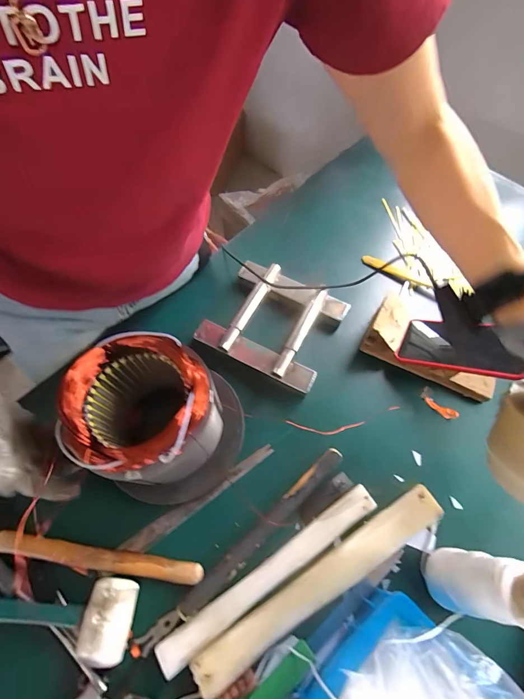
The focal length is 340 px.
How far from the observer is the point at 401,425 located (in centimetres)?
50.2

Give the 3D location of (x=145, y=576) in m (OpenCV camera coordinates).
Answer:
(-0.139, 0.270, 0.402)

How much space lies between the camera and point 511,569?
298 mm

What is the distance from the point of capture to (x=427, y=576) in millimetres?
418

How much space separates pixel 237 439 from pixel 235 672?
0.813 ft

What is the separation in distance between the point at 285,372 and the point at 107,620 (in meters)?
0.35

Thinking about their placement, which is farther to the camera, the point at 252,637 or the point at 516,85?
the point at 516,85

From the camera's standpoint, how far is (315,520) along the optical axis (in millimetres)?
440

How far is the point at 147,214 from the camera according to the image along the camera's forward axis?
0.30m

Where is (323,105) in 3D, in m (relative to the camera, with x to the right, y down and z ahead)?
(0.238, -0.950, 1.309)

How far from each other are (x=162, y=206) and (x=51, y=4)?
14.4cm

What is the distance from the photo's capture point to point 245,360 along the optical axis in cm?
51.5

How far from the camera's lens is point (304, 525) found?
0.44m

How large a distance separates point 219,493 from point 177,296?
0.35 m

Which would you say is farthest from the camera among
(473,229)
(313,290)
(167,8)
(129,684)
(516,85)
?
(516,85)

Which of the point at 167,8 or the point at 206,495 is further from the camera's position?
the point at 206,495

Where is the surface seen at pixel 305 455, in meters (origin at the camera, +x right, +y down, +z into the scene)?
(0.061, 0.150, 0.476)

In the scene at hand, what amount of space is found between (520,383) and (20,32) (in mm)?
662

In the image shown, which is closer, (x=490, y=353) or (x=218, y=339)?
(x=490, y=353)

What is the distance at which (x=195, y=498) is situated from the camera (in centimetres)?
44.2

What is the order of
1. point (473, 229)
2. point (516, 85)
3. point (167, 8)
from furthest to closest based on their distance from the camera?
point (516, 85) → point (473, 229) → point (167, 8)

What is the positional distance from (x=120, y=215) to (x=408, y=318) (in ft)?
1.45

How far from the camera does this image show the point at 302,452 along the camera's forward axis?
0.48 meters
